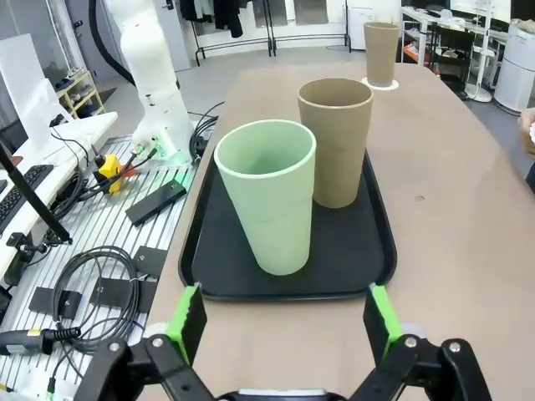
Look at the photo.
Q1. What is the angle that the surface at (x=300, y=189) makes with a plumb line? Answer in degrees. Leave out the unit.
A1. 6

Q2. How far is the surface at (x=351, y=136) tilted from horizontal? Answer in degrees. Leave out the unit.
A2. 85

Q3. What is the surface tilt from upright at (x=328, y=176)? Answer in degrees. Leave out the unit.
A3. 7

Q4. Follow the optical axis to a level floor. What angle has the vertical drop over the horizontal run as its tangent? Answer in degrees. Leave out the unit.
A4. 43

